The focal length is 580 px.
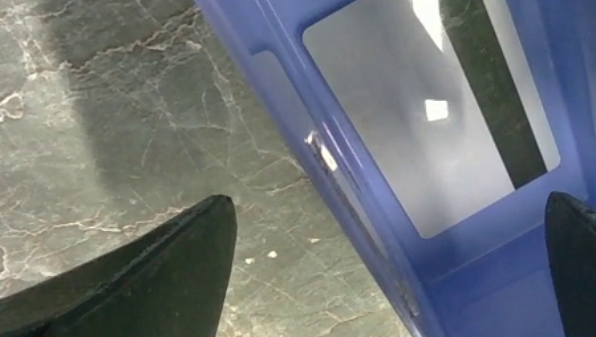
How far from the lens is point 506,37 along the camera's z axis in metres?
0.155

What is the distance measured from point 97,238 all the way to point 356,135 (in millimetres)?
79

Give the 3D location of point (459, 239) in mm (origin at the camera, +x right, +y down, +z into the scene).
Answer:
(55, 24, 191)

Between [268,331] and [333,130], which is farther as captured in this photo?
[268,331]

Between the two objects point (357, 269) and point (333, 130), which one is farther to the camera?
point (357, 269)

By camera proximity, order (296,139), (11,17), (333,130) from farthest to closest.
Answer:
(333,130) > (11,17) > (296,139)

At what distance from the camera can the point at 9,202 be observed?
0.166 meters

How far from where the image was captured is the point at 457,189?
181 millimetres

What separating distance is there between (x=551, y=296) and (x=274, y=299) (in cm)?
9.0

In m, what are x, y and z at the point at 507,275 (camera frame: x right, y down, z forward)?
(0.069, 0.035, 0.183)

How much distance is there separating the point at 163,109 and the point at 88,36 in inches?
1.00

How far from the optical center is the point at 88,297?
0.295 feet

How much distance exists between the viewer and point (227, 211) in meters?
0.146

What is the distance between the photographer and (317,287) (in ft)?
0.655

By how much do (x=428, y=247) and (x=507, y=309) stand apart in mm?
33

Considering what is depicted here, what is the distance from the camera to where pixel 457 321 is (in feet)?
0.592

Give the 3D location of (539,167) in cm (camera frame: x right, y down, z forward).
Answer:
(8.0, 0.0, 18.0)

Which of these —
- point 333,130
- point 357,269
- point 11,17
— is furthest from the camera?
point 357,269

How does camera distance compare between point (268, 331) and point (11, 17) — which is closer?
point (11, 17)

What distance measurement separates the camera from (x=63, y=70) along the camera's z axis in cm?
15.0

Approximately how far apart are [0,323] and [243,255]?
0.363ft

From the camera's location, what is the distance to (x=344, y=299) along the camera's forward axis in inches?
8.07

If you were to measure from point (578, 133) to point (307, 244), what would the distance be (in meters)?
0.094
